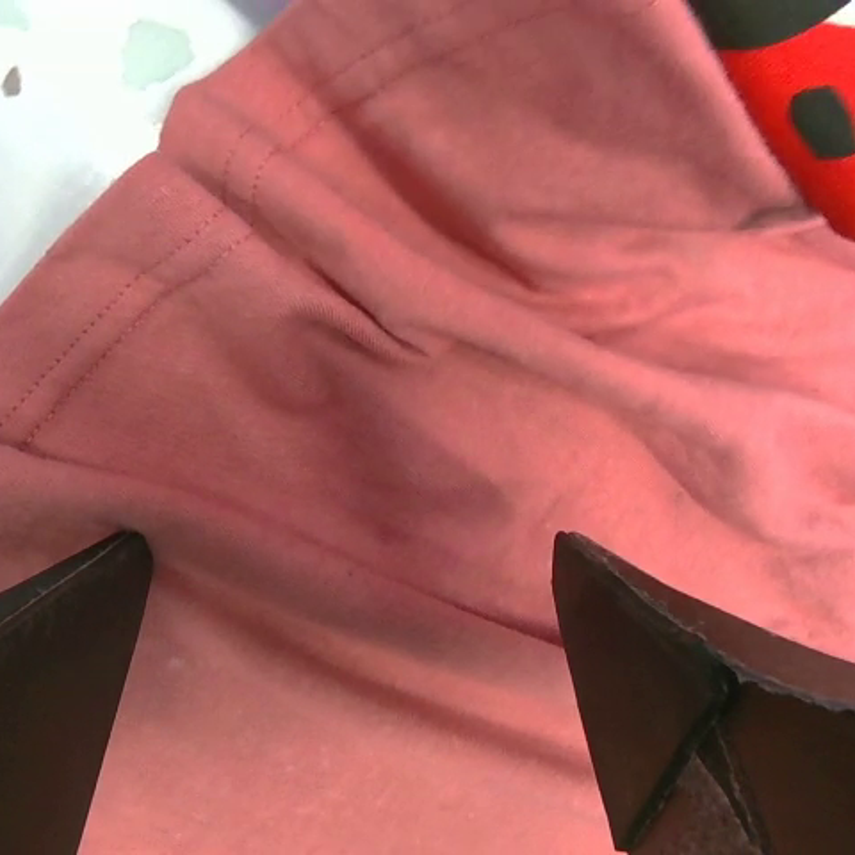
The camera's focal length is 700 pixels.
The side-to-side move that centers the gripper on the dusty-red t-shirt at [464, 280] is 2.5 cm right.
The fingertips would draw even with the dusty-red t-shirt after a forward move of 4.1 cm.
